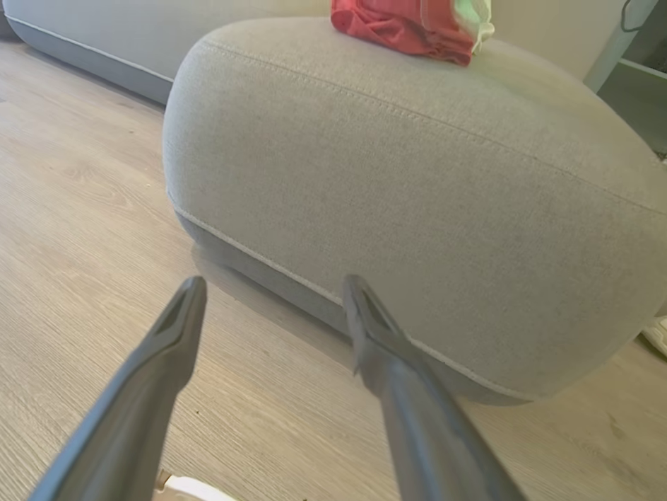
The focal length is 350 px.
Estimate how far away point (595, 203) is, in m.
0.265
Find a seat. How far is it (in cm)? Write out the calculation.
Location: (435, 213)
Edge pixels: (183, 59), (657, 309)
Apparent size = √((657 − 183)² + (309 − 59)²) = 536 px
Actual size ≈ 53.2 cm
Distance from the camera = focal length × actual size / apparent size = 350 × 53.2 / 536 = 34.7 cm
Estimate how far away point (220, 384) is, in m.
0.440
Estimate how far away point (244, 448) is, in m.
0.389
